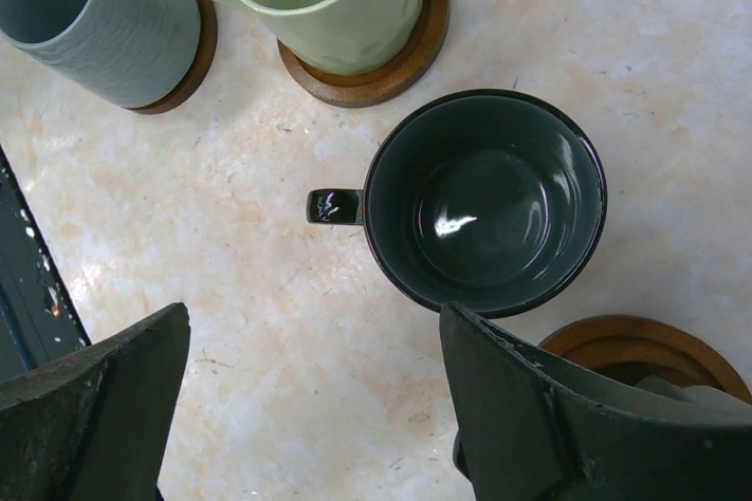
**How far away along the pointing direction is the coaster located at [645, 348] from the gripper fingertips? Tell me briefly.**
The gripper's remaining advance to be level with the coaster located at [645, 348] is 30 mm.

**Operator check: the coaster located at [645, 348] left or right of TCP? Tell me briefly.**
From the hand's current position, the coaster located at [645, 348] is to the right.

